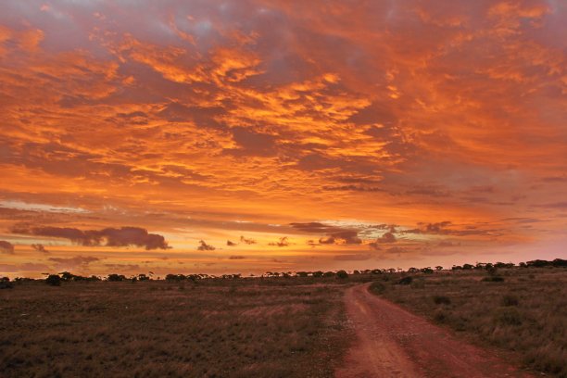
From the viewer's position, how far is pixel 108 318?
27.3 meters

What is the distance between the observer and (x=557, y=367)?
1213 centimetres

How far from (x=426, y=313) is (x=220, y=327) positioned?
13418mm

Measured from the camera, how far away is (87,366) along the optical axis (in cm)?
1451

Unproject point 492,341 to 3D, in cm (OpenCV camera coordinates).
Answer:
(860, 627, 1631)

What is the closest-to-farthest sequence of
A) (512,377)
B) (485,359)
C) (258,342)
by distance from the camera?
(512,377) < (485,359) < (258,342)

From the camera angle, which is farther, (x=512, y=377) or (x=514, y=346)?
(x=514, y=346)

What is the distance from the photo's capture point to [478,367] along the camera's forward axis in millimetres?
13023

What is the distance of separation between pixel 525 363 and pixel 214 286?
6563 cm

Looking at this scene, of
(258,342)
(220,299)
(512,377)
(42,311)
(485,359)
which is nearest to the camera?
(512,377)

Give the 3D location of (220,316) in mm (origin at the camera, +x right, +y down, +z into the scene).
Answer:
(-4405, 8972, 27922)

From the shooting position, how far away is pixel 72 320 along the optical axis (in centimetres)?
2584

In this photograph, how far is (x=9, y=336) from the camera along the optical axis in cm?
1920

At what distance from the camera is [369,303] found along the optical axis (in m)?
34.2

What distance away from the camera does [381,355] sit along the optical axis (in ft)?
49.4

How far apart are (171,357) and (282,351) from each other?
443 cm

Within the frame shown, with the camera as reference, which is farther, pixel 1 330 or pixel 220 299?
pixel 220 299

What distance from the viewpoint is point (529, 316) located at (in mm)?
20016

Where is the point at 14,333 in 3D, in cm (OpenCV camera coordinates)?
(-1351, 728, 1991)

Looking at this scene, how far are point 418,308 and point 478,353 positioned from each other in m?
14.0

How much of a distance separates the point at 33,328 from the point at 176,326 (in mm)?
7792

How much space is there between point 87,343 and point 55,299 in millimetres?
27845

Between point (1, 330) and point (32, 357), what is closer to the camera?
point (32, 357)
